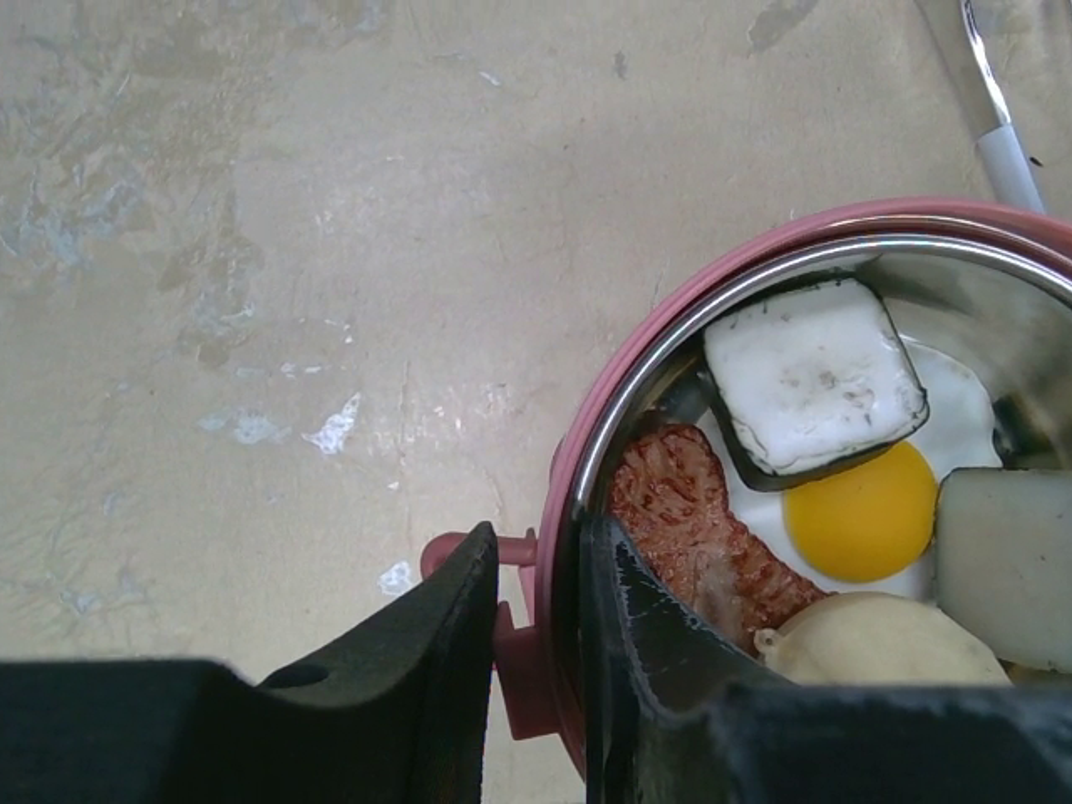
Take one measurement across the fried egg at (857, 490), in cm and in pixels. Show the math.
Physical size ≈ 6.2 cm
Opposite edges: (753, 530), (991, 441)
Size in pixels = √((991 − 753)² + (530 − 441)²) = 254 px
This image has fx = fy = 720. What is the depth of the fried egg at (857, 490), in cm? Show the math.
Depth = focal length × physical size ÷ size in pixels = 720 × 6.2 ÷ 254 = 17.6 cm
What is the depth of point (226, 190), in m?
0.303
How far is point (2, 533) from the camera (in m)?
0.319
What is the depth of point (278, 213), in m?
0.302
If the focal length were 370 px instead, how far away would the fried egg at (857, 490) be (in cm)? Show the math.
Depth = focal length × physical size ÷ size in pixels = 370 × 6.2 ÷ 254 = 9.0 cm
